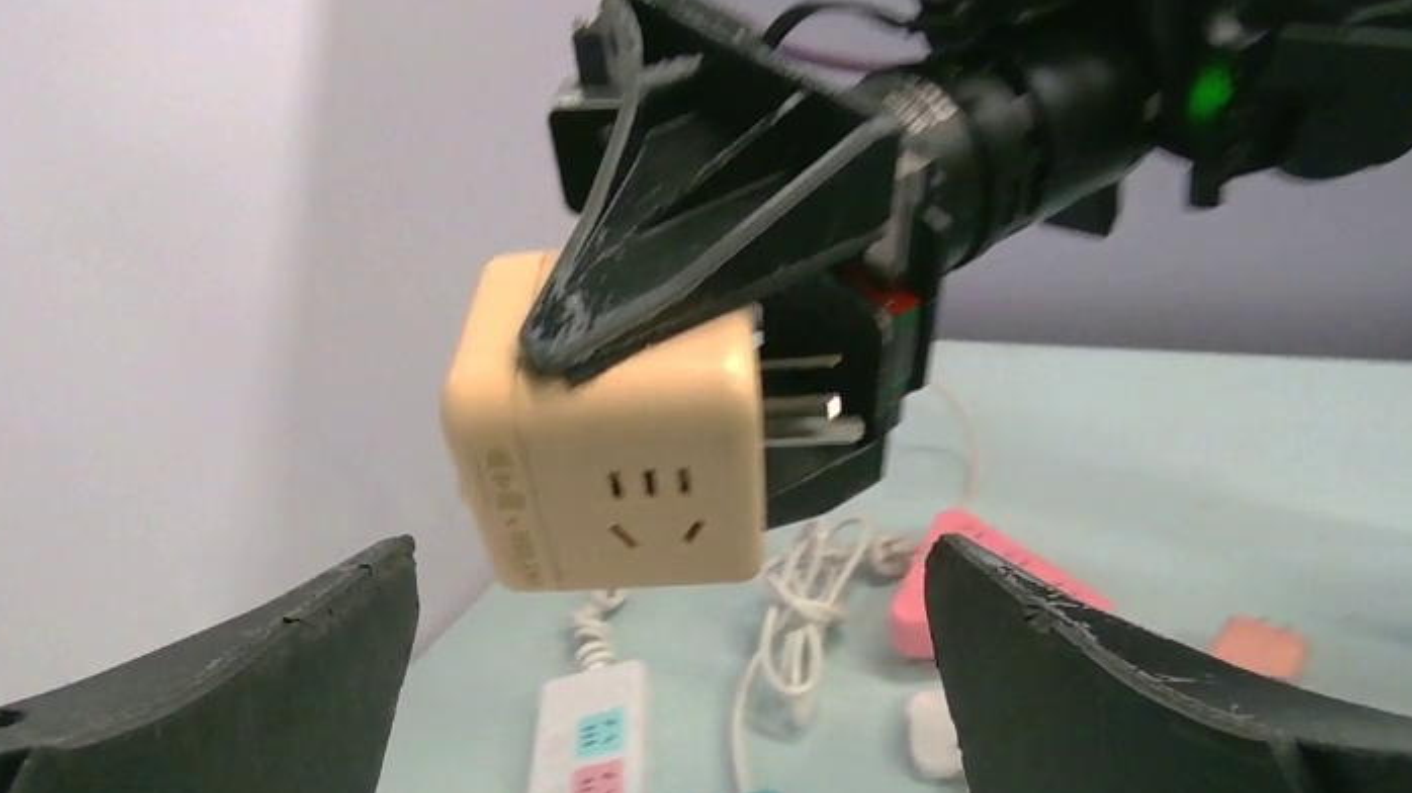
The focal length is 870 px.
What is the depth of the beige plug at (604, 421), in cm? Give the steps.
Actual span: about 5.6 cm
Edges: (444, 421), (761, 421)
Span in pixels = 761 - 444 = 317 px
Depth = focal length * actual span / span in pixels = 870 * 5.6 / 317 = 15.4 cm
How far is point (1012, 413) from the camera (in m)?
0.77
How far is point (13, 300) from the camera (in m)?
0.51
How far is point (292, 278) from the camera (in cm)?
63.7
